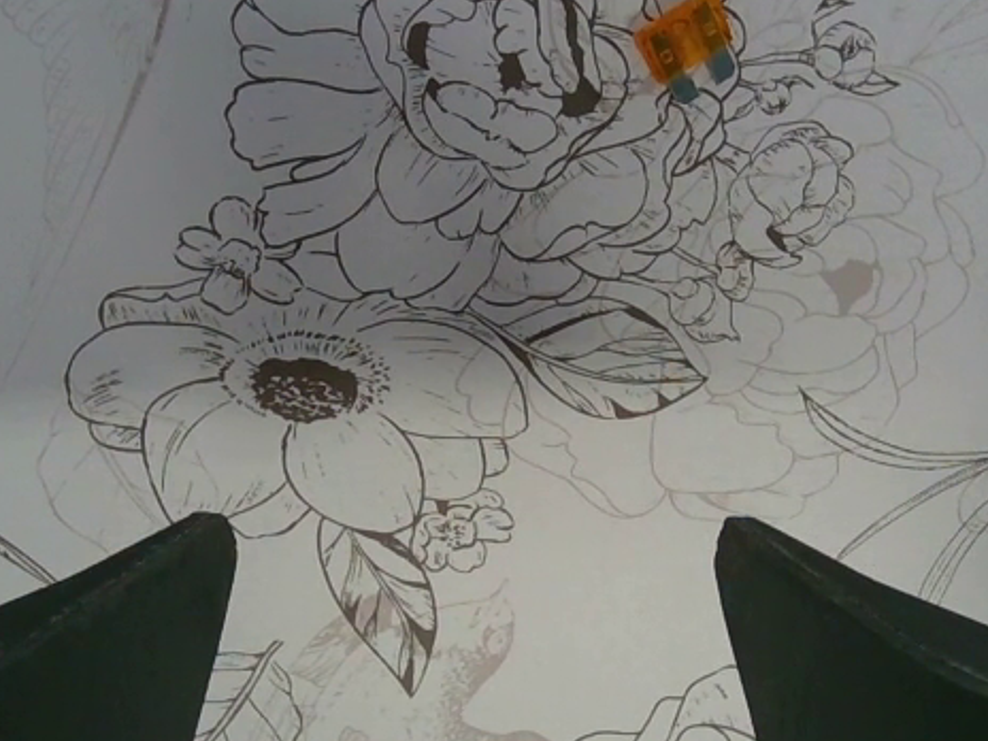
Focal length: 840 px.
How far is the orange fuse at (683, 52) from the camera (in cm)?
17.9
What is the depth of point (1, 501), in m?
0.185
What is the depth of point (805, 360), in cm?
20.0
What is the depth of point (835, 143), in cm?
18.7
